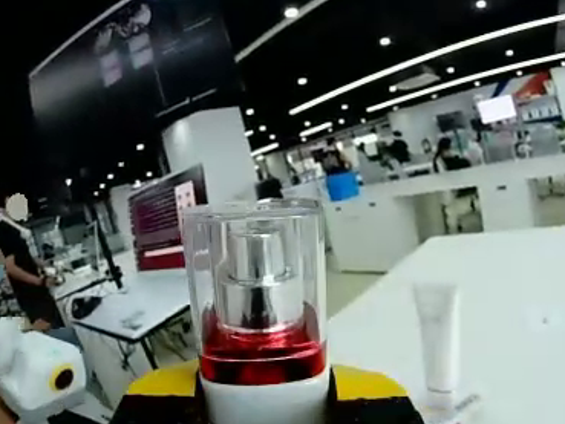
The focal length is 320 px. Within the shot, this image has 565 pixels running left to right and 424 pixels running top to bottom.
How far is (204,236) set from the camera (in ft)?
0.273

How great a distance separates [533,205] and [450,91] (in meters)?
3.912

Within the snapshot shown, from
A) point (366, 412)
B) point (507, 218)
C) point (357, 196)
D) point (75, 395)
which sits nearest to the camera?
point (366, 412)

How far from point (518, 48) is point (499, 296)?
19.999 feet

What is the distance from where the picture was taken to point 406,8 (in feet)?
9.996

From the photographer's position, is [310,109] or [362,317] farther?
[310,109]

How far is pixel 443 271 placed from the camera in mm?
792

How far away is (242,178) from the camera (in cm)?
490.6

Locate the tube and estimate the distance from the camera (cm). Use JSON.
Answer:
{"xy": [437, 340], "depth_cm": 32.9}

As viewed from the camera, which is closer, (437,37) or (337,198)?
(337,198)

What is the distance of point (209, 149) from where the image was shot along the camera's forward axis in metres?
4.751

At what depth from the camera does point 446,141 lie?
343.1 cm

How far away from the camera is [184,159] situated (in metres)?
4.896

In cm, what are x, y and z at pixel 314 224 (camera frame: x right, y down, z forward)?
(0.9, 0.3, 8.9)

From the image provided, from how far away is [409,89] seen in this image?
500.3cm

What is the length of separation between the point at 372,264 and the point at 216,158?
2910 millimetres

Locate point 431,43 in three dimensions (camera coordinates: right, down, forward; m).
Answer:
(2.231, -2.518, 4.003)

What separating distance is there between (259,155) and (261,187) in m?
1.248
